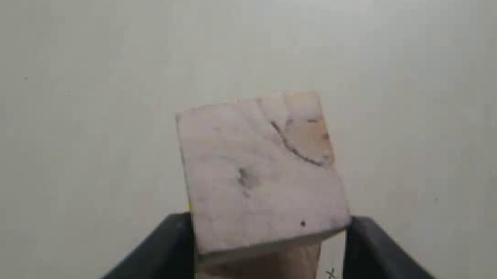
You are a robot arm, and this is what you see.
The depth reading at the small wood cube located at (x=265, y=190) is 11.3 cm.
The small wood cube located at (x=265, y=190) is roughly 3.8 cm across.
